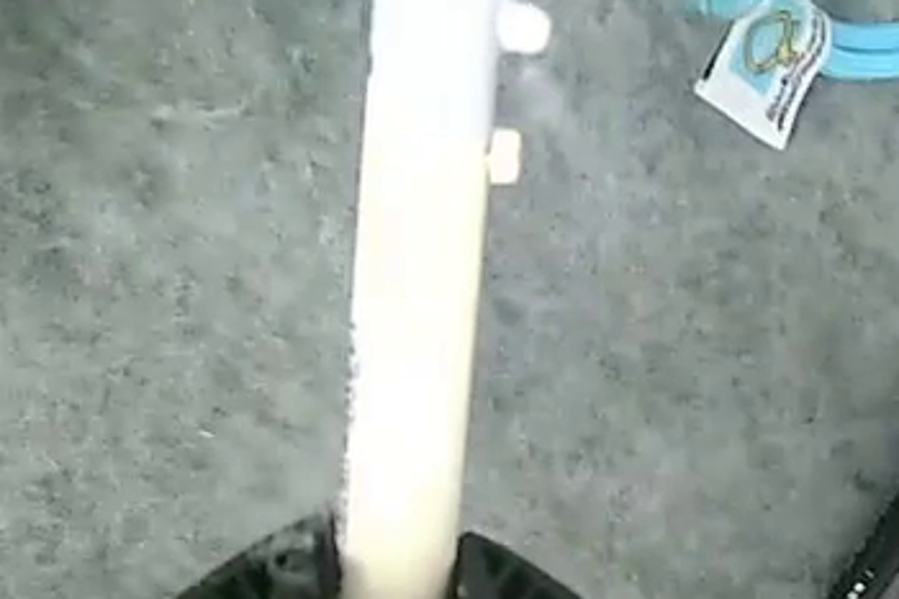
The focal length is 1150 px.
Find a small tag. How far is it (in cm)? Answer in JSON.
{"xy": [764, 70], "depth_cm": 24.5}
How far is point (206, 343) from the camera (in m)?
0.24
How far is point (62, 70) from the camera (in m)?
0.23
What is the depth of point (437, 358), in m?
0.12
